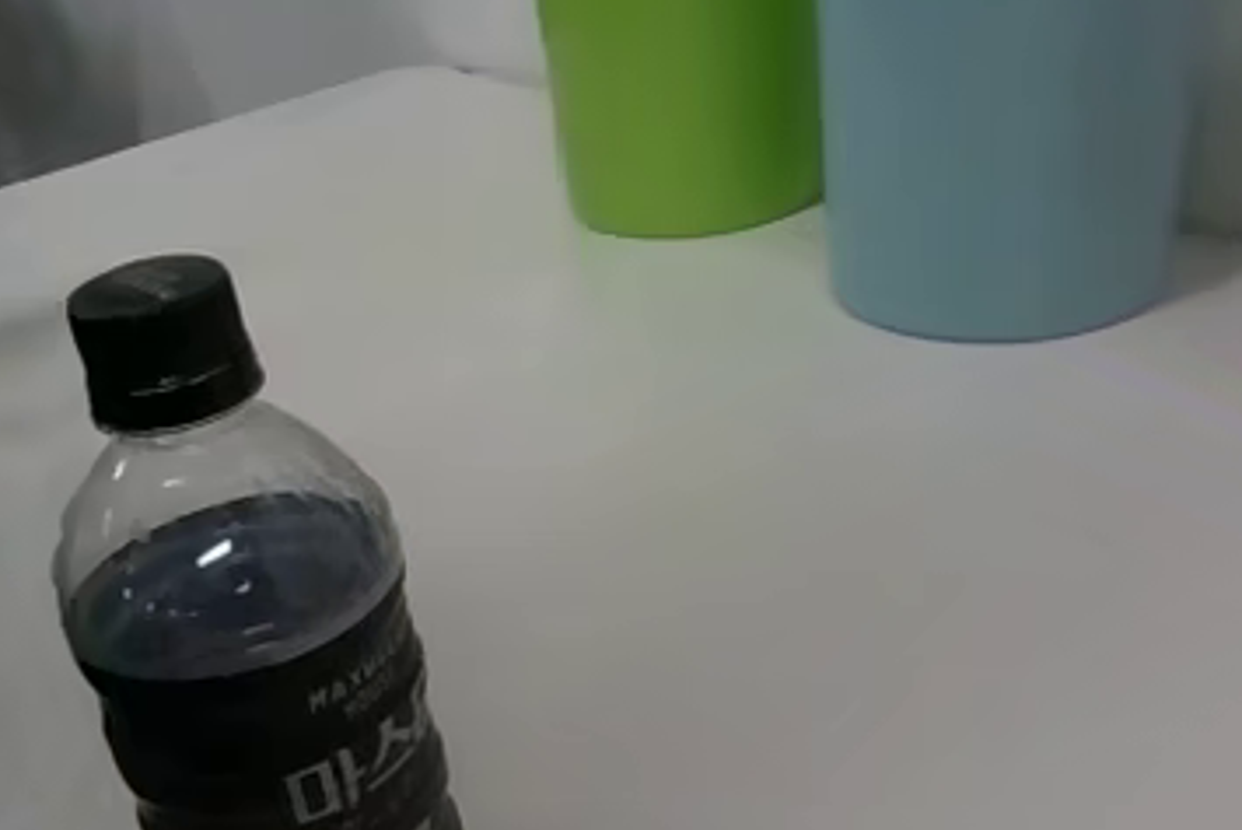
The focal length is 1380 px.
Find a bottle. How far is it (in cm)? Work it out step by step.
Location: (243, 625)
Endpoints: (101, 699), (416, 631)
Apparent size = sqrt((416 - 101)^2 + (699 - 631)^2) = 322 px
True size ≈ 6.3 cm
Distance from the camera = focal length * true size / apparent size = 1380 * 6.3 / 322 = 27.0 cm
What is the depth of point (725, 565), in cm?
47.2
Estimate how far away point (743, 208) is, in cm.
73.7
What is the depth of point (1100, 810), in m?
0.352
